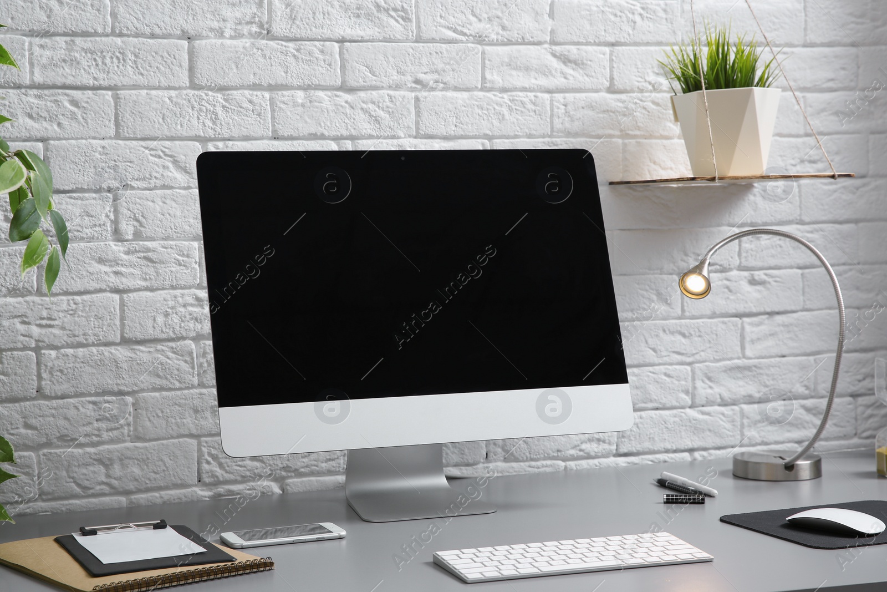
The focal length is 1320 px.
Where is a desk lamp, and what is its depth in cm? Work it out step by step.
Position in the image: (775, 457)
Endpoints: (745, 230), (793, 480)
Span in pixels = sqrt((793 - 745)**2 + (480 - 230)**2) = 255 px
Actual span ~ 35.3 cm
Depth = focal length * actual span / span in pixels = 1320 * 35.3 / 255 = 182.7 cm
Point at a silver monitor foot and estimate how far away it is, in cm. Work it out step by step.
Position in the image: (407, 485)
Endpoints: (345, 474), (494, 507)
Span in pixels = sqrt((494 - 345)**2 + (507 - 474)**2) = 153 px
Actual span ~ 19.6 cm
Depth = focal length * actual span / span in pixels = 1320 * 19.6 / 153 = 169.1 cm
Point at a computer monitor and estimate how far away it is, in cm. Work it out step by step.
Position in the image: (406, 309)
Endpoints: (211, 298), (616, 323)
Span in pixels = sqrt((616 - 211)**2 + (323 - 298)**2) = 406 px
Actual span ~ 51.1 cm
Depth = focal length * actual span / span in pixels = 1320 * 51.1 / 406 = 166.1 cm
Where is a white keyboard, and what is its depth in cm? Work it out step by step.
Position in the image: (570, 556)
Endpoints: (439, 565), (708, 554)
Span in pixels = sqrt((708 - 439)**2 + (565 - 554)**2) = 269 px
Actual span ~ 29.7 cm
Depth = focal length * actual span / span in pixels = 1320 * 29.7 / 269 = 145.7 cm
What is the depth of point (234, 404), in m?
1.57
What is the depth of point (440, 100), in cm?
190.2
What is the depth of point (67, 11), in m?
1.75
